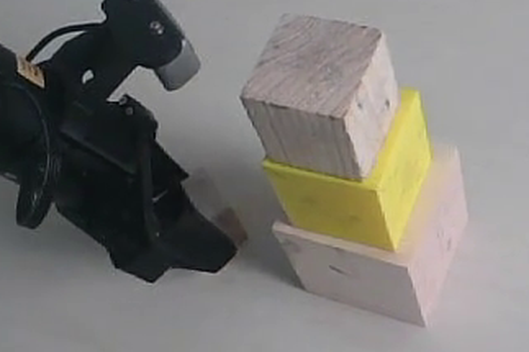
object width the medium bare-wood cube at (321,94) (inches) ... 2.7
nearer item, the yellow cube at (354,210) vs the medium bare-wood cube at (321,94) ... medium bare-wood cube
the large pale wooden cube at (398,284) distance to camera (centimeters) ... 43.5
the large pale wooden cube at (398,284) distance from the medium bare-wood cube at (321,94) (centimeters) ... 13.9
